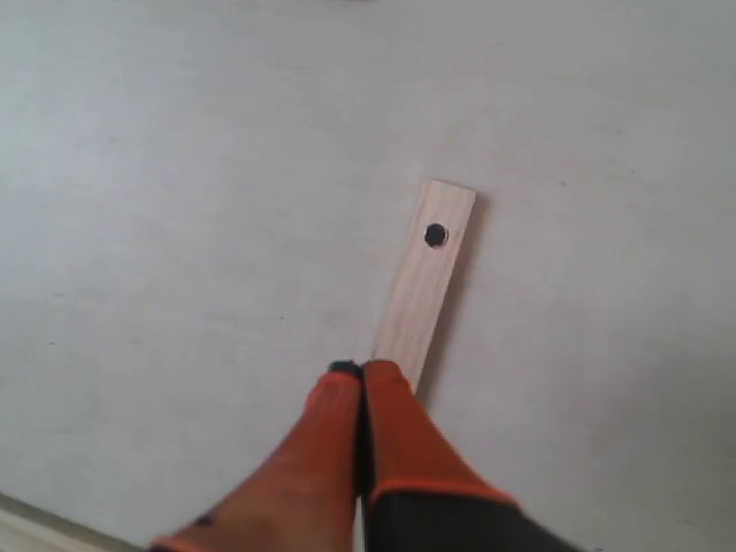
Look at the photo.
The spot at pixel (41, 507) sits 222 millimetres from the camera.
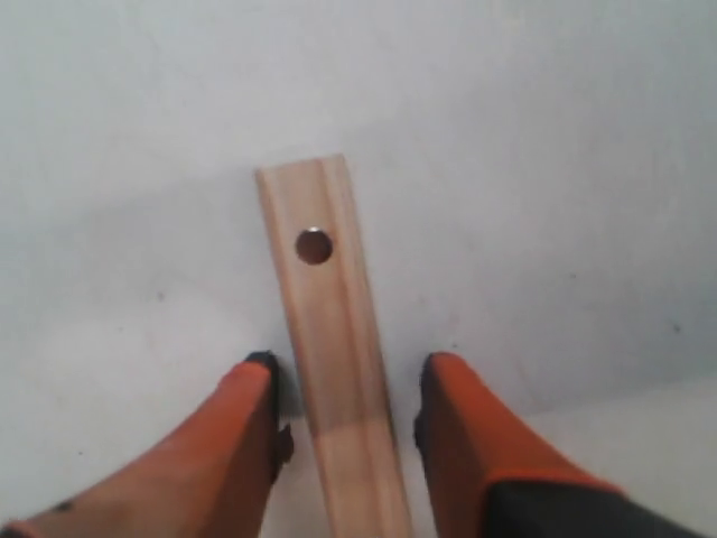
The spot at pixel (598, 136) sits 110 millimetres from the camera.
